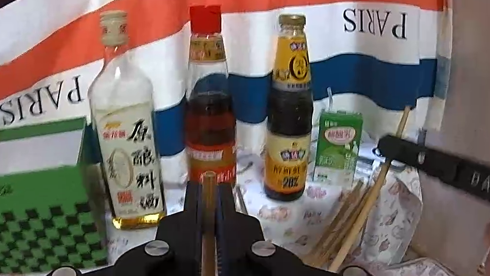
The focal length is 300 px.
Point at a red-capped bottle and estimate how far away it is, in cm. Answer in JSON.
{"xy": [209, 118], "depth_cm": 33.7}
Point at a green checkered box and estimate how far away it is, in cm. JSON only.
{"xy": [12, 197], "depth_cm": 23.0}
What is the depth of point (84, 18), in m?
0.34
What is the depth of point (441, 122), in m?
0.38
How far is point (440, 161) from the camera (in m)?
0.13
